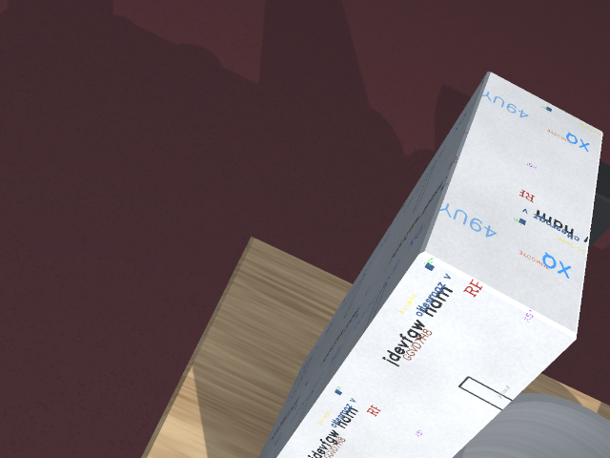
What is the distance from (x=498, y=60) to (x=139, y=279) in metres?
1.556

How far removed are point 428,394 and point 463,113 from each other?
0.089 m

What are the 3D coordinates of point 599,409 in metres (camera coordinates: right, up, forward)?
(0.148, -0.090, 0.395)

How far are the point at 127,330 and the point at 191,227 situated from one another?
29.6cm

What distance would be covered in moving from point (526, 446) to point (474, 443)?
0.020 metres

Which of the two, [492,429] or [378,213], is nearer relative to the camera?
[492,429]

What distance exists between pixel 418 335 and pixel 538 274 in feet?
0.102

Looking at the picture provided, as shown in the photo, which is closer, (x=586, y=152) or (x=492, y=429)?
(x=586, y=152)

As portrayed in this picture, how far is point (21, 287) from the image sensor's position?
1.412 metres

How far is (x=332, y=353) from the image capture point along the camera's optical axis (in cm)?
24.5

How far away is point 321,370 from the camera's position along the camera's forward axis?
249 mm

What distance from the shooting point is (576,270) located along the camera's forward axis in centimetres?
18.7

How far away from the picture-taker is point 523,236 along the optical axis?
0.189 meters

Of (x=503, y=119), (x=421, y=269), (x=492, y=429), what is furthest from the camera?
(x=492, y=429)

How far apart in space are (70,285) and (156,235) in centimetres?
21.8

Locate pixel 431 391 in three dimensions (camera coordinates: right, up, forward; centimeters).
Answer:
(3.2, -4.1, 20.0)

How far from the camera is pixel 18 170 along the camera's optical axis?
5.203 ft

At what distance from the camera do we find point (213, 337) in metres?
0.345

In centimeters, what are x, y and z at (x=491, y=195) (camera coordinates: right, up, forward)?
(4.6, 0.8, 19.5)

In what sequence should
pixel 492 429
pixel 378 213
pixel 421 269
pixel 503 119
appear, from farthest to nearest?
pixel 378 213, pixel 492 429, pixel 503 119, pixel 421 269

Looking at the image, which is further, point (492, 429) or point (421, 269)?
point (492, 429)

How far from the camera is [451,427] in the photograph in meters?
0.206

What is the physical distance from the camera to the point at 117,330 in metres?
1.422
